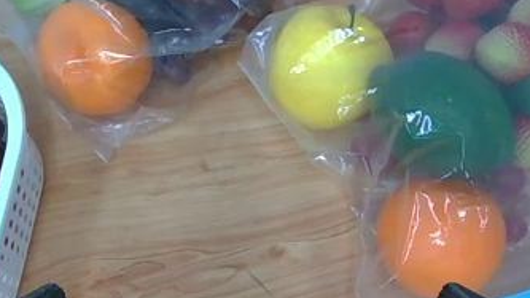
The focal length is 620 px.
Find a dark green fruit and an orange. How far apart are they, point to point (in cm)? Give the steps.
Dark green fruit: at (444, 118), depth ≈ 33.2 cm
Orange: at (441, 230), depth ≈ 34.1 cm
Gap across the image ≈ 6.0 cm
Depth gap = 34.1 − 33.2 = 0.9 cm
Total distance = √(gap across the image² + depth gap²) = √(6.0² + 0.9²) = 6.1 cm
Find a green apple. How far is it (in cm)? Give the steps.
Position in the image: (328, 51)
Edges: (299, 122), (353, 10)
Apparent span = √((353 − 299)² + (122 − 10)²) = 124 px
Actual span ≈ 7.6 cm
Depth = focal length × actual span / apparent span = 620 × 7.6 / 124 = 38.0 cm
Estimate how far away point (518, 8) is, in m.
0.37
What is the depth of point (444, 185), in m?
0.35
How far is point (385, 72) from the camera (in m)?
0.35
